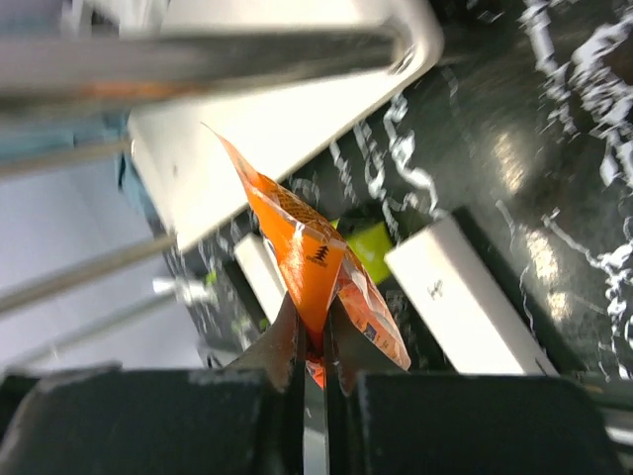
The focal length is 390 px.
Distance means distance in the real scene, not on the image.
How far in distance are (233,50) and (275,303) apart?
385mm

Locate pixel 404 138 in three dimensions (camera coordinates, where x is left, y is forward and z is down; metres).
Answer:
(-0.067, 0.312, -0.083)

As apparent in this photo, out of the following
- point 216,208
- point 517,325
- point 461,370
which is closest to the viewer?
point 461,370

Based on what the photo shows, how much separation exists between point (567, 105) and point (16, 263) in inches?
36.50

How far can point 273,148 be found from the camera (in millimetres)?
333

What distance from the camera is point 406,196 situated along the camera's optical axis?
332mm

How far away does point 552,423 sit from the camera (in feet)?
0.099

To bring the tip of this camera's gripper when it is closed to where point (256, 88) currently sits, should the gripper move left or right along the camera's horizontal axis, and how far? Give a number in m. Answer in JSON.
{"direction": "left", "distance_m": 0.024}

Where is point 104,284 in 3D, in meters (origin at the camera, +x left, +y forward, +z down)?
(0.477, 0.848, 0.094)

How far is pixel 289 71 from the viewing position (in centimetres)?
16.2

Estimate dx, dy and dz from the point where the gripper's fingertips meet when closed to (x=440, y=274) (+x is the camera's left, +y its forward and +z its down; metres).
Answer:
(-0.093, 0.145, 0.006)

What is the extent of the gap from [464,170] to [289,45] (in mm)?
177

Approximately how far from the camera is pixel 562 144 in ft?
0.767

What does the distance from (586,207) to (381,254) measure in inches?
6.29

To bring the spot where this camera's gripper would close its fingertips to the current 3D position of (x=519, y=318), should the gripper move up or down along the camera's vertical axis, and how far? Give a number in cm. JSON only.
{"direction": "down", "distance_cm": 3.7}

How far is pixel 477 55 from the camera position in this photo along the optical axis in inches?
9.81

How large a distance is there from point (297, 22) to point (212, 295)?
0.431 meters

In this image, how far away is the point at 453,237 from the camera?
0.982 ft

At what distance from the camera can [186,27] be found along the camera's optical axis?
0.358 meters

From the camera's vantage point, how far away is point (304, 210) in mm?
109

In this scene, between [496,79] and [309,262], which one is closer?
[309,262]

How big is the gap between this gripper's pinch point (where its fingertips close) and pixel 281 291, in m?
0.341

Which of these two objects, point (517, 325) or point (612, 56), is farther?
point (517, 325)

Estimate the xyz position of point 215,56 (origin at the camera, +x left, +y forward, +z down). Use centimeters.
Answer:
(3.8, 13.7, -6.6)

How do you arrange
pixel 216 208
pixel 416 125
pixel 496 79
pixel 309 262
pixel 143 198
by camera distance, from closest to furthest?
pixel 309 262
pixel 496 79
pixel 416 125
pixel 216 208
pixel 143 198

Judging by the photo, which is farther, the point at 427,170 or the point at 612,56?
the point at 427,170

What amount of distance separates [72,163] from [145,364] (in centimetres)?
52.3
